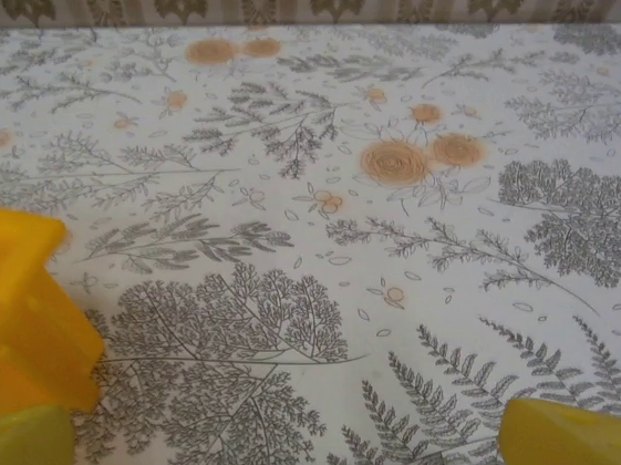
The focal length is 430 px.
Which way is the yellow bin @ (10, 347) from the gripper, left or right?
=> left
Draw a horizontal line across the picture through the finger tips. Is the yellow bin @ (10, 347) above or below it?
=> above
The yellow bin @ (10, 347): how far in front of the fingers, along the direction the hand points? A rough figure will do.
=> roughly 3 centimeters
